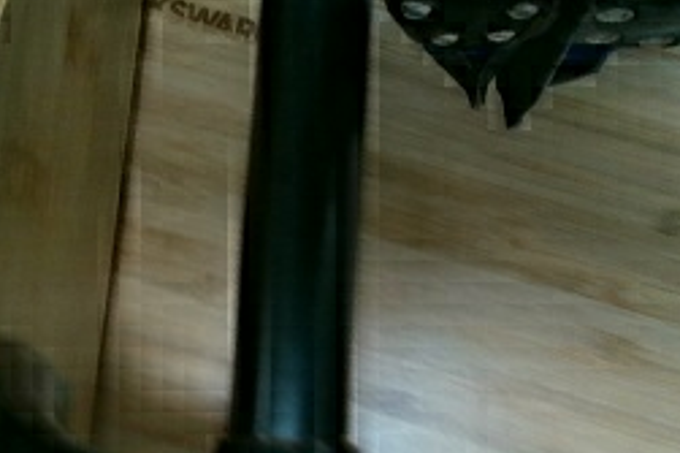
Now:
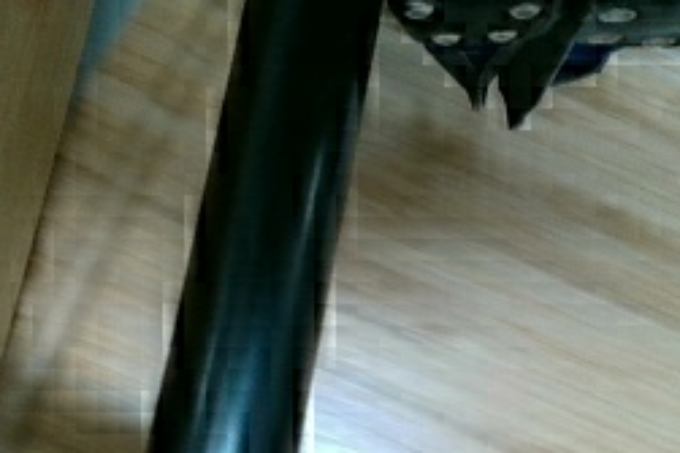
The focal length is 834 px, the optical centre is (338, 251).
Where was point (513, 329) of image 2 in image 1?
hidden
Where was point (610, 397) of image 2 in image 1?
[386, 321]
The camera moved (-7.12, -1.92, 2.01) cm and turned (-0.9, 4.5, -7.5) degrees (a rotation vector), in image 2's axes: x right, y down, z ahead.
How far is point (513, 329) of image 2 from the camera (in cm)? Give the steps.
In image 1: hidden, so can't triangulate
Depth ≈ 19.8 cm
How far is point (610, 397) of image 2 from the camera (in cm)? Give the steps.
In image 1: (386, 321)
Lens distortion: small
Without the rotation = (386, 321) rotated by (0.9, -4.5, 7.5) degrees = (312, 309)
Parallax in x = 312 − 610 = -298 px
Pixels from centre = 312 − 338 = -26 px
Depth = (focal length × move right − pixels from centre × move ahead) / parallax = (834 × (-7.12) − (-26) × 2.01) / (-298) = (-5938.08 − (-52.26)) / (-298) = -5885.82 / (-298) = 19.8 cm
